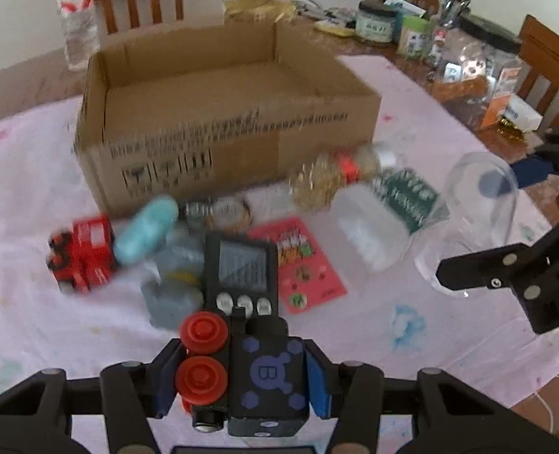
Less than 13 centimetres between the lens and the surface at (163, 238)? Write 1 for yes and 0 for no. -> 0
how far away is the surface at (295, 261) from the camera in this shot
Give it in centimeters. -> 25.5
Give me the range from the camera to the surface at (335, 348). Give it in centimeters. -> 22.3
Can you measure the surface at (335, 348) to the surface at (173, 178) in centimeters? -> 17.4
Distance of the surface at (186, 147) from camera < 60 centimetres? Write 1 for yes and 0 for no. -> 1
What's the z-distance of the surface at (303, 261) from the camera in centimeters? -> 25.7
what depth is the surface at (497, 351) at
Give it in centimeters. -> 22.6
